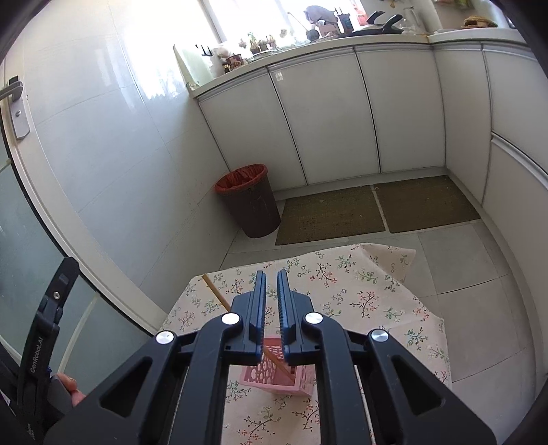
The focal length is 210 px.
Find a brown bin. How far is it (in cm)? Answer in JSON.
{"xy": [252, 205], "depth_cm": 93.4}
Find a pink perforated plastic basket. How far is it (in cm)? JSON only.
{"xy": [271, 375], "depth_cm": 26.2}
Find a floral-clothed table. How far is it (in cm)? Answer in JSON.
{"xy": [360, 301], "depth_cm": 34.7}
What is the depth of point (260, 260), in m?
0.92
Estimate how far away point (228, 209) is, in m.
1.00
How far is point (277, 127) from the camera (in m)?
0.94
